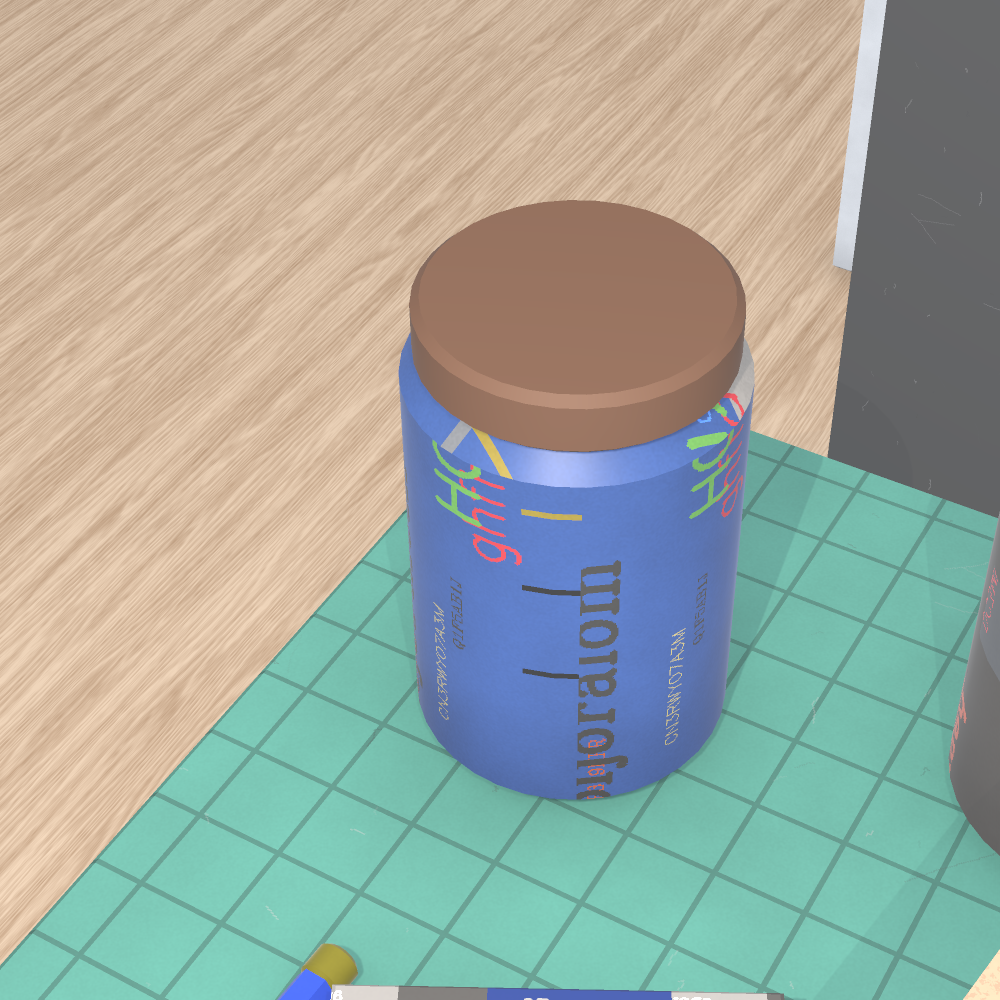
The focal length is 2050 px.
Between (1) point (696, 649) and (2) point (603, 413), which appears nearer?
(2) point (603, 413)

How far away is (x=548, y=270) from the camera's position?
1.404 ft

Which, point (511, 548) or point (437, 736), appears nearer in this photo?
point (511, 548)

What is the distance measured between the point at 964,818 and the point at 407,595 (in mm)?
152

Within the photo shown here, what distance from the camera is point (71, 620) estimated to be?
1729 mm

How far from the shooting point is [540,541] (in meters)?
0.420

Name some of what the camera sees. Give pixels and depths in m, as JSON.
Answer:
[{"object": "jar", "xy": [574, 493], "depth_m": 0.410}]

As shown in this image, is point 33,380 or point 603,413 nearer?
point 603,413

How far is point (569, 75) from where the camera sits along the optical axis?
7.700ft

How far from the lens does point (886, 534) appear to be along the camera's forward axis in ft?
1.798

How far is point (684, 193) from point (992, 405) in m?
1.286

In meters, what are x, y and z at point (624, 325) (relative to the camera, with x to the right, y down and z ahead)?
(0.025, -0.035, 0.414)

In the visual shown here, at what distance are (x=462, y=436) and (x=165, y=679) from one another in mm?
1300

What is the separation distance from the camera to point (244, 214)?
2.155m

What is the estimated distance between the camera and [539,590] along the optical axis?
0.430 metres

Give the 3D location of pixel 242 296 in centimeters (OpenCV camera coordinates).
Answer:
(-25.8, -20.4, 205.2)

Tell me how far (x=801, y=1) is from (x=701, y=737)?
6.912ft

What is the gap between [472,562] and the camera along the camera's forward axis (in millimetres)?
434
